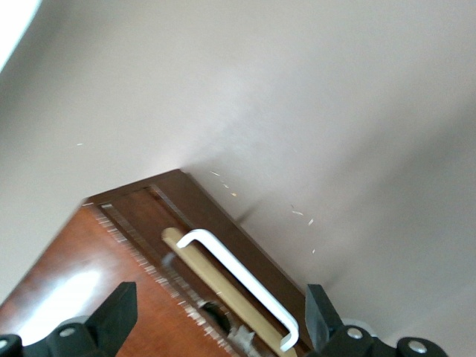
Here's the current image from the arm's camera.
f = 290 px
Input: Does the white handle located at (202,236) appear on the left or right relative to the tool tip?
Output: Easy: left.
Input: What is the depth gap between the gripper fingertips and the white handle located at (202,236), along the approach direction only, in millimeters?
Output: Roughly 140 millimeters.
